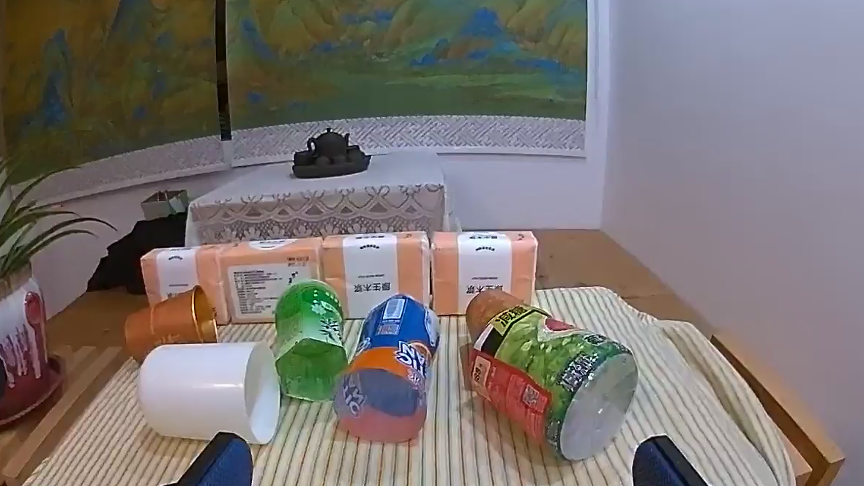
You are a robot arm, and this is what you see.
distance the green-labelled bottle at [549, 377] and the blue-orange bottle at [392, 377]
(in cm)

10.1 cm

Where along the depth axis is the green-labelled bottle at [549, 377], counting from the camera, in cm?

26.8 cm

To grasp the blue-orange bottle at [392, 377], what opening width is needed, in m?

0.056 m

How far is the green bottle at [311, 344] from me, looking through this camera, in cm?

33.2 cm

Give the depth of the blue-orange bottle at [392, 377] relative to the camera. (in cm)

29.1 cm

